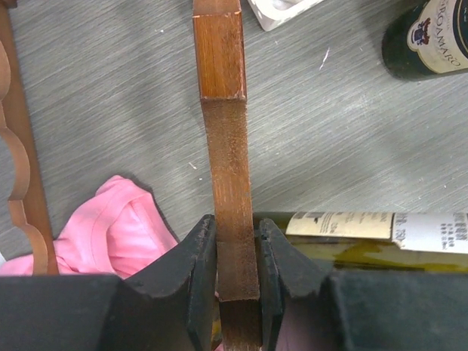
Input: If I poke the right side of the scalloped rail at (21, 146), as seen in the image, does it move closer to the bottle at (452, 36)?
Output: No.
Input: A person faces the camera. To push the scalloped rail at (21, 146) toward the bottle at (452, 36), which way should they slide it, their right or left?
Output: Left.
Input: Rotating the picture 90 degrees counterclockwise, which would sit farther right, the scalloped rail at (21, 146) or the bottle at (452, 36)?
Output: The scalloped rail.
